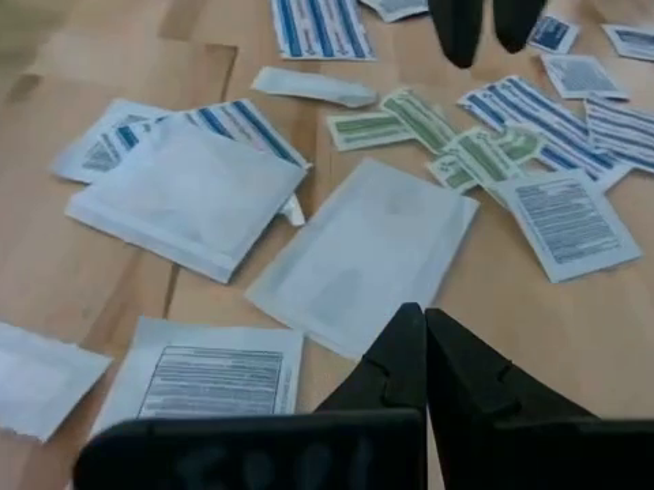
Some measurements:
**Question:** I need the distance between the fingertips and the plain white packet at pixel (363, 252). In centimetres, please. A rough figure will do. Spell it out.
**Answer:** six centimetres

